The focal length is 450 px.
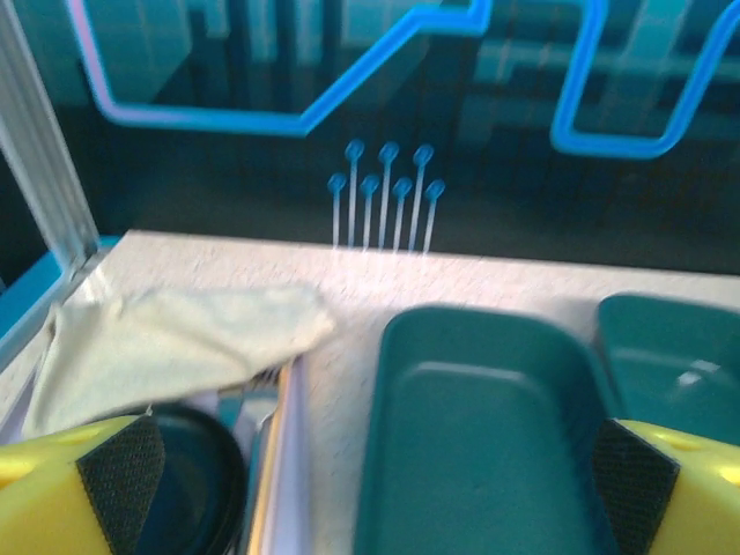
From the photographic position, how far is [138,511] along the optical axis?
0.085 m

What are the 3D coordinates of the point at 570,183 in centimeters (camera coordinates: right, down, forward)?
(22.2, -10.4, 49.5)

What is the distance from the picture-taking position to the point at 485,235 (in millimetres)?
538

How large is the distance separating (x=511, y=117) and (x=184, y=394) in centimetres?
40.1

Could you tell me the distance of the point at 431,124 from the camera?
0.465 metres

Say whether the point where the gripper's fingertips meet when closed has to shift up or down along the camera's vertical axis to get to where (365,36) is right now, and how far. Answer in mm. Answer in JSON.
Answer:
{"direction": "up", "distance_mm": 260}

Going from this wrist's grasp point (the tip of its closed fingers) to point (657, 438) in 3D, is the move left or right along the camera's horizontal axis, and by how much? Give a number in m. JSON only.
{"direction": "right", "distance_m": 0.049}

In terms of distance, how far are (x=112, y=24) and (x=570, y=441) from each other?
0.547 metres

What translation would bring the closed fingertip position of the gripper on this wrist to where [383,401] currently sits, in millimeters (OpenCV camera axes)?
(9, 62, 255)

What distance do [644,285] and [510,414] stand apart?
282mm

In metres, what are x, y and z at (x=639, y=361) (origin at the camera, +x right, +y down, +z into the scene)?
(0.254, 0.079, 0.419)

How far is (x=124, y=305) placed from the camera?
40.4cm

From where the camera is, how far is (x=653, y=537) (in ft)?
0.240

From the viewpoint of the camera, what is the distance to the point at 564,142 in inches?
18.47

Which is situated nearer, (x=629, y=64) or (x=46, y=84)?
(x=629, y=64)

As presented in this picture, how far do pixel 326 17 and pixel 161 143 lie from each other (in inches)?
8.87

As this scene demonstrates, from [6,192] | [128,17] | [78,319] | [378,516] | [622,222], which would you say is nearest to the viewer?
[378,516]

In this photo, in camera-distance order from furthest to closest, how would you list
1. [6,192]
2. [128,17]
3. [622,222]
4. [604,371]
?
1. [622,222]
2. [6,192]
3. [128,17]
4. [604,371]

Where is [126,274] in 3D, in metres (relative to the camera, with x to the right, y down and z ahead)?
(-0.267, -0.002, 0.490)

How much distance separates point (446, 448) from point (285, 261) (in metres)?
0.284

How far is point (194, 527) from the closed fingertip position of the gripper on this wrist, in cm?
24.3

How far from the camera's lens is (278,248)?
0.546 meters

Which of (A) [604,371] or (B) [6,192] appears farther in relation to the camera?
(B) [6,192]

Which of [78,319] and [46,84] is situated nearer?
[78,319]

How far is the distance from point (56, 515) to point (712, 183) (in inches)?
24.15

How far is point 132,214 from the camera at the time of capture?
546 mm

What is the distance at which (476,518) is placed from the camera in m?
0.300
